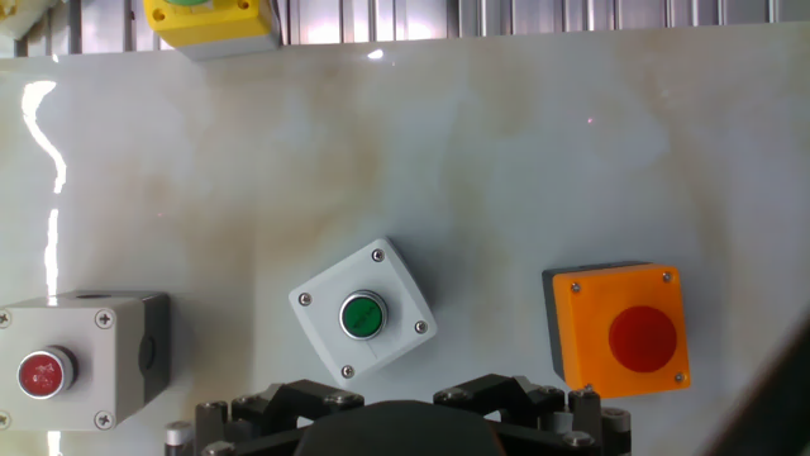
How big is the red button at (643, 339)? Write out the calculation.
Physical size ≈ 3.9 cm
Endpoints: (610, 339), (676, 339)
Size in the image = 676 - 610 = 66 px
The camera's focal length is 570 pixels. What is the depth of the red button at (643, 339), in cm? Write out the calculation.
Distance from the camera = focal length · physical size / size in the image = 570 · 3.9 / 66 = 33.7 cm
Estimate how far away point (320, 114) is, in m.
0.42
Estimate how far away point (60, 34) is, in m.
0.42
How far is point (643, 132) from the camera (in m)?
0.43
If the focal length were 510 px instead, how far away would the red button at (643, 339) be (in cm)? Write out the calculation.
Distance from the camera = focal length · physical size / size in the image = 510 · 3.9 / 66 = 30.1 cm
